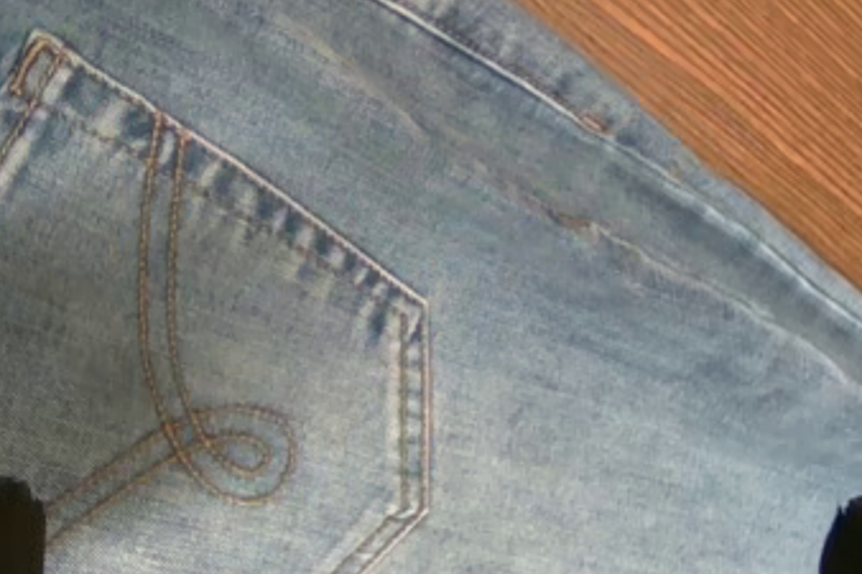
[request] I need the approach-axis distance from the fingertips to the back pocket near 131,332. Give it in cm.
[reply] 11.4 centimetres
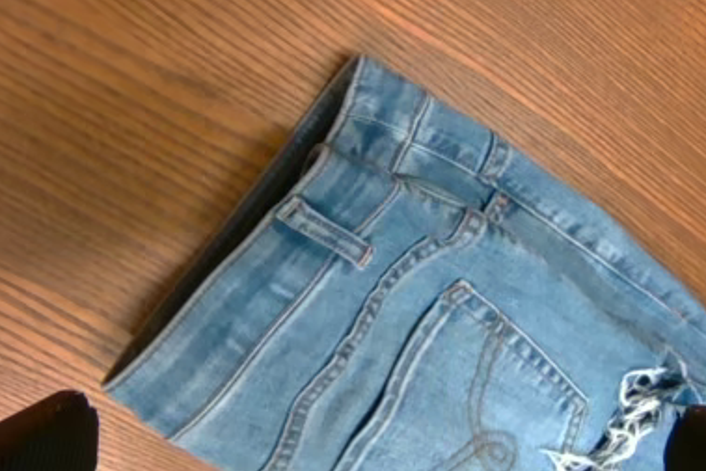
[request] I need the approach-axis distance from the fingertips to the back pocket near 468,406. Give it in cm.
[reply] 17.9 centimetres
